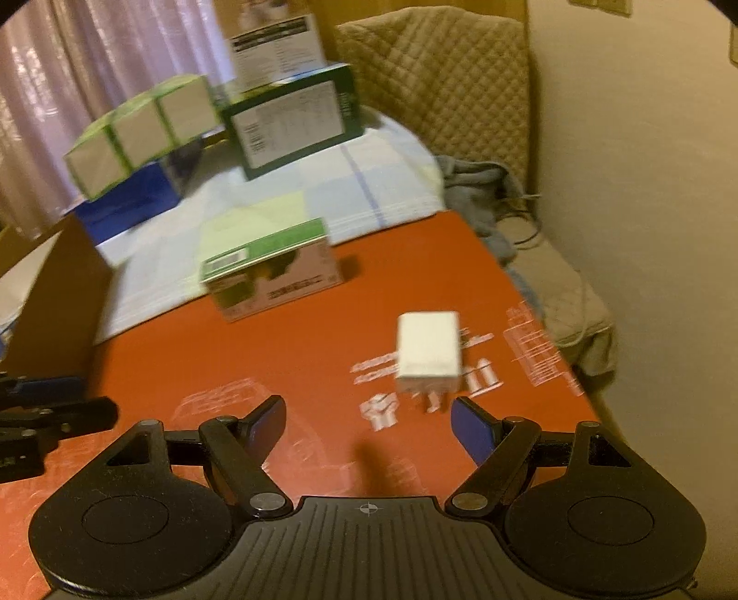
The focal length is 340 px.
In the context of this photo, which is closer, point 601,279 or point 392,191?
point 392,191

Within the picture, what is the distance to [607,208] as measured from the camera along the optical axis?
600 millimetres

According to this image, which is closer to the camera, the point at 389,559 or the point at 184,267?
the point at 389,559

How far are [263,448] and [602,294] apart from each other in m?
0.867

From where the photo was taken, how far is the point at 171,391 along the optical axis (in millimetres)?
272

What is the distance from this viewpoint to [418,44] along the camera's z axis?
0.509 metres

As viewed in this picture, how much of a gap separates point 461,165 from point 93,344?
0.750 meters

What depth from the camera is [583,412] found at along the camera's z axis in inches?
7.93

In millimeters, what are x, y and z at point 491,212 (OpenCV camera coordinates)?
(305, -262, 784)

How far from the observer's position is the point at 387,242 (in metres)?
0.338

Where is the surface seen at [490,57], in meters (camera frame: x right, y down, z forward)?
(0.259, -0.551, 0.542)

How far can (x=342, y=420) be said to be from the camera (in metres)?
0.233

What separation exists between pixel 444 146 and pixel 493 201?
0.195 metres

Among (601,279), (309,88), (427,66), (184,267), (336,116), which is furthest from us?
(601,279)

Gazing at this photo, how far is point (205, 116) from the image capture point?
16.72 inches

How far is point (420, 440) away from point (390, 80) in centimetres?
63.9

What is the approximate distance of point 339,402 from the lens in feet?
0.795

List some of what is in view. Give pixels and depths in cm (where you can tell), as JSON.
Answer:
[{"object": "white plug charger", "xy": [429, 352], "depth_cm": 22.5}, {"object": "brown sorting box", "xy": [50, 282]}]
